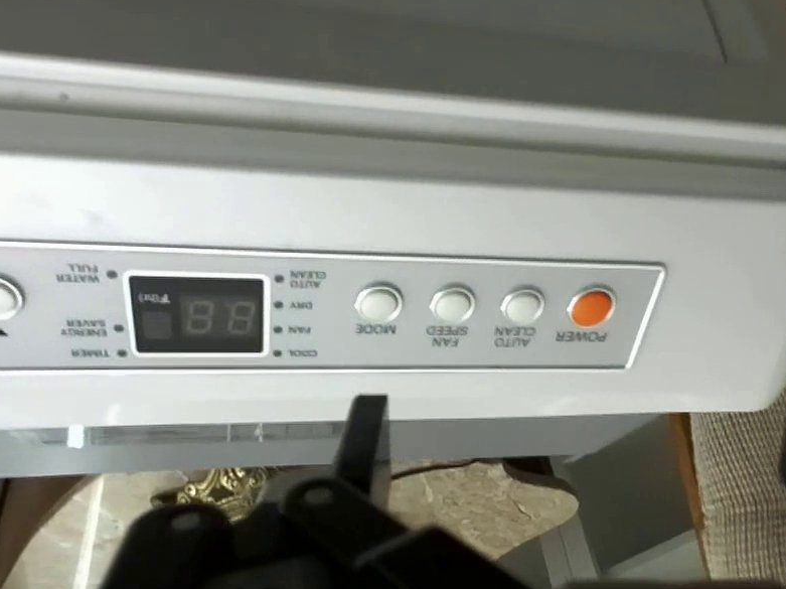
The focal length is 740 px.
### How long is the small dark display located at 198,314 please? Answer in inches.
1.5 inches.

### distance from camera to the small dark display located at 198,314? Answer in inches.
9.2 inches.

